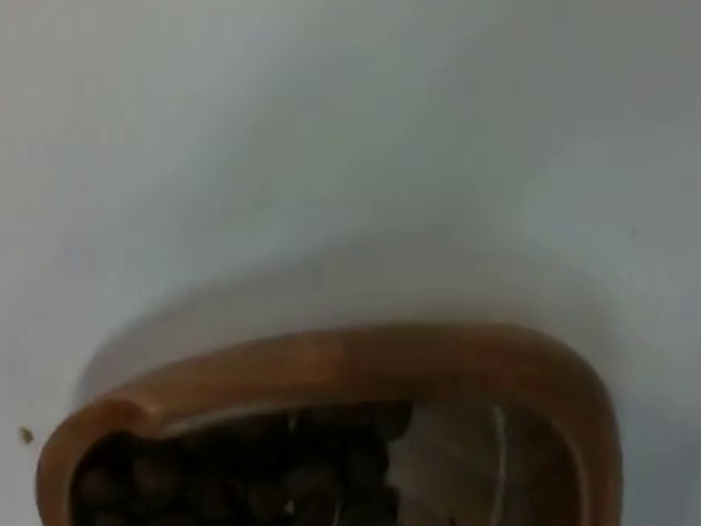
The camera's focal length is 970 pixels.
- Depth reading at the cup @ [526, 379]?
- 15.5 centimetres.
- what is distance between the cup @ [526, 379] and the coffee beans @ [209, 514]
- 6.0 centimetres.
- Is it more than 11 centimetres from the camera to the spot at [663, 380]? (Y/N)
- Y.
